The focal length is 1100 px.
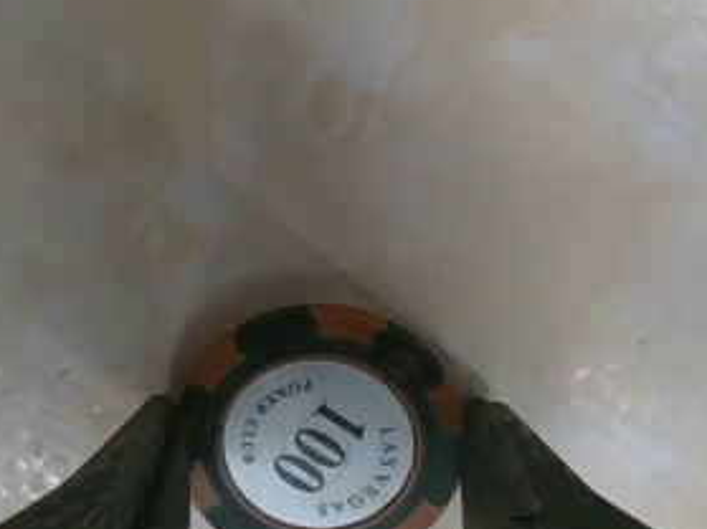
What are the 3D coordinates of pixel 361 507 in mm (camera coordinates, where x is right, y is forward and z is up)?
(1, 151, -34)

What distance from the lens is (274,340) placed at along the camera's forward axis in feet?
0.476

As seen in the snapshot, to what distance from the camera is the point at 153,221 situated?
144 mm

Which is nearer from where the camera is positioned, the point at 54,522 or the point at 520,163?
the point at 54,522

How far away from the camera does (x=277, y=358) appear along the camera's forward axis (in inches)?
5.72

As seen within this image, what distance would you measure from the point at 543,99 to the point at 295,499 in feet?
0.207

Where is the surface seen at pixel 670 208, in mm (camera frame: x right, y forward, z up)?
(41, 141, 7)

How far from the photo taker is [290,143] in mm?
140

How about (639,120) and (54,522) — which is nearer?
(54,522)

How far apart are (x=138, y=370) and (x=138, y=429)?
2.2 cm

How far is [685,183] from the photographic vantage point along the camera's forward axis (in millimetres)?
140

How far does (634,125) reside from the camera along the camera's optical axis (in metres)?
0.137

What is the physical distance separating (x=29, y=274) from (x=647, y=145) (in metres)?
0.083

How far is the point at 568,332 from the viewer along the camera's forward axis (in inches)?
5.79

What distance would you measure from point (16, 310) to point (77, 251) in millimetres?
12

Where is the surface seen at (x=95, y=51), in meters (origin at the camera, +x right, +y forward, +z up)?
(-0.032, 0.137, 0.026)

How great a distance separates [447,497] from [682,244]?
0.154ft

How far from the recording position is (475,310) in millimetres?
146

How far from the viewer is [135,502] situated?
0.345ft
